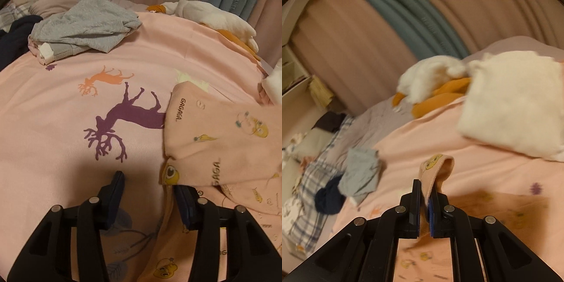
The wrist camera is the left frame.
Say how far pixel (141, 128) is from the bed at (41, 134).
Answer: The distance is about 10.9cm.
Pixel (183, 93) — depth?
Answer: Approximately 16.5cm.
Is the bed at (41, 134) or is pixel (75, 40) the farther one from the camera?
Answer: That would be pixel (75, 40).
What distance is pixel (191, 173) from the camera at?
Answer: Close to 9.8cm.
